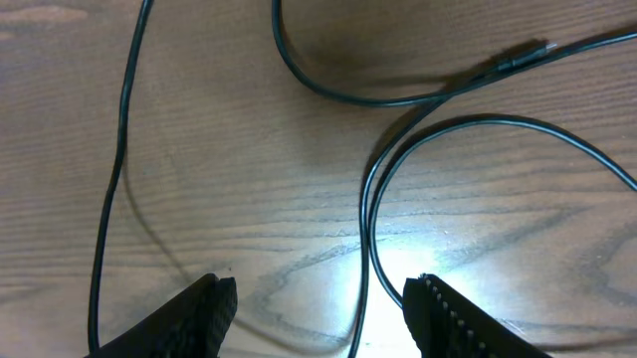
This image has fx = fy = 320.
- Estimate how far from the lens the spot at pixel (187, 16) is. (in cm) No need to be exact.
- 21 centimeters.
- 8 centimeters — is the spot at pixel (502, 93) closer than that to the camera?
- No.
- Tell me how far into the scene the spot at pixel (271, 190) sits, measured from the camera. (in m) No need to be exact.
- 0.21 meters.
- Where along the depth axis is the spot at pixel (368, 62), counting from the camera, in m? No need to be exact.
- 0.20 meters.
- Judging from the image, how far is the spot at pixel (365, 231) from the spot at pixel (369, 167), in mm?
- 41 millimeters.
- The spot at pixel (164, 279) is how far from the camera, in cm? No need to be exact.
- 23 centimeters.
